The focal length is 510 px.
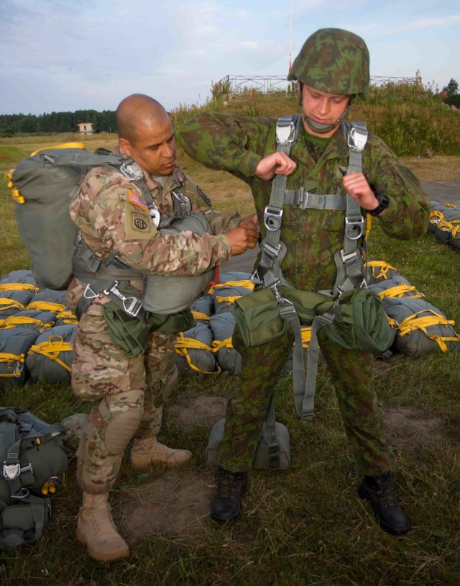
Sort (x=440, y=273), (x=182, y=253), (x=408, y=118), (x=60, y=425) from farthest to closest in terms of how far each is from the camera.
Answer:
(x=408, y=118) → (x=440, y=273) → (x=60, y=425) → (x=182, y=253)

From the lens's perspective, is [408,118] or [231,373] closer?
[231,373]

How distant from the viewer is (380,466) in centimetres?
303

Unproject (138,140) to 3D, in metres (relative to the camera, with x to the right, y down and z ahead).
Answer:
(-0.48, -0.80, 2.66)

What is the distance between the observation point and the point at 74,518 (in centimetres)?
316

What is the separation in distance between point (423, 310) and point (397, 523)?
2.76 meters

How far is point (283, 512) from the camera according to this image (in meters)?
3.16

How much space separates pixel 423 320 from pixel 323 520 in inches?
104

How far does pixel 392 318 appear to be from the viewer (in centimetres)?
527

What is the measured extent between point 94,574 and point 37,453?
34.9 inches

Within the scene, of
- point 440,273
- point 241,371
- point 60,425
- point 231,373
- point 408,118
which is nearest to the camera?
point 241,371

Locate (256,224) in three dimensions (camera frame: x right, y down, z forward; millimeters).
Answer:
(157, -395, 2941)

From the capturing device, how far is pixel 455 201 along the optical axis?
12.2 metres

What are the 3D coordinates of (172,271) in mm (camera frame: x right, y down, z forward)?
(-292, -111, 2555)

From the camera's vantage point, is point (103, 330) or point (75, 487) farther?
point (75, 487)

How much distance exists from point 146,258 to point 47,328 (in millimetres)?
3261

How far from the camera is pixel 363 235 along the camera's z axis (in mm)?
2801

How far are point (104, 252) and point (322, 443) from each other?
222cm

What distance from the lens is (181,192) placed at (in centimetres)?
311

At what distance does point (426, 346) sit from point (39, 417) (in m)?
3.61

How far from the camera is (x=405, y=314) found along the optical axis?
5.22 m

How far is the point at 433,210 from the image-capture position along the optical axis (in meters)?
9.52

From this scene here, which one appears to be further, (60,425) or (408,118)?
(408,118)
